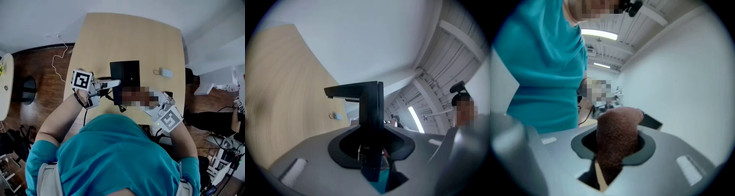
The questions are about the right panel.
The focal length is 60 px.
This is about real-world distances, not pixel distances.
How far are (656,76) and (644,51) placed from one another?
41.46 inches

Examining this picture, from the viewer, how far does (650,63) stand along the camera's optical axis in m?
1.227

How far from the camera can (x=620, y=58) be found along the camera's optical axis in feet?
10.092

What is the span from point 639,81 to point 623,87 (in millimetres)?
1277

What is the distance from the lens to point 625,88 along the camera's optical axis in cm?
253.3

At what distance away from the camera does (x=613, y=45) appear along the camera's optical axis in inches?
68.55

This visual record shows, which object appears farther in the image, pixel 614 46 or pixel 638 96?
pixel 614 46

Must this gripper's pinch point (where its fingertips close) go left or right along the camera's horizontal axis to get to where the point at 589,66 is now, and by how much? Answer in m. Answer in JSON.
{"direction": "left", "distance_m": 1.832}

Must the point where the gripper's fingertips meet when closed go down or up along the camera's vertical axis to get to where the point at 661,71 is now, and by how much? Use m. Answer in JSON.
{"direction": "up", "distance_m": 0.510}

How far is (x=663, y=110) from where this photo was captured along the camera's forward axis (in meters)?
0.666

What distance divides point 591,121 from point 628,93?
5.781ft

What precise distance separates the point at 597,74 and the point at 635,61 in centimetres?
300.6

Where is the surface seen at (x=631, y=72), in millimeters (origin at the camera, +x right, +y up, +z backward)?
(786, 1040, -2332)

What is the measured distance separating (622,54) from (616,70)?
177.7 cm

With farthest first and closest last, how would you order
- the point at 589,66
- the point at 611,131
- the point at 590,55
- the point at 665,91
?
the point at 589,66 → the point at 590,55 → the point at 665,91 → the point at 611,131

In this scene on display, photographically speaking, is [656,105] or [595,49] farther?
[595,49]

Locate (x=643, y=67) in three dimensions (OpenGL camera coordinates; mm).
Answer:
(905, 865, -1503)

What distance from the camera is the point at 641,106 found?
3.933ft

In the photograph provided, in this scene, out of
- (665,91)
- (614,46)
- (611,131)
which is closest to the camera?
(611,131)

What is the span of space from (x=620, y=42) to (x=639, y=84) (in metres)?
1.755

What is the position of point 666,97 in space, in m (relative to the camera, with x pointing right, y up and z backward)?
(0.789, -0.011, -0.686)

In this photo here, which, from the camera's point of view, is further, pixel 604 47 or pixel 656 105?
pixel 604 47

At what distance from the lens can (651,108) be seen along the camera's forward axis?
932 millimetres

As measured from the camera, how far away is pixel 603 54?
313.7 centimetres

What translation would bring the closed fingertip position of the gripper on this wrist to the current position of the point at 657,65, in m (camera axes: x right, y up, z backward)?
(0.950, 0.717, -0.852)

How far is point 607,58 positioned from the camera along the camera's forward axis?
10.659ft

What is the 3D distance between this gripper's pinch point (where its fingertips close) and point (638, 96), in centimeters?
149.0
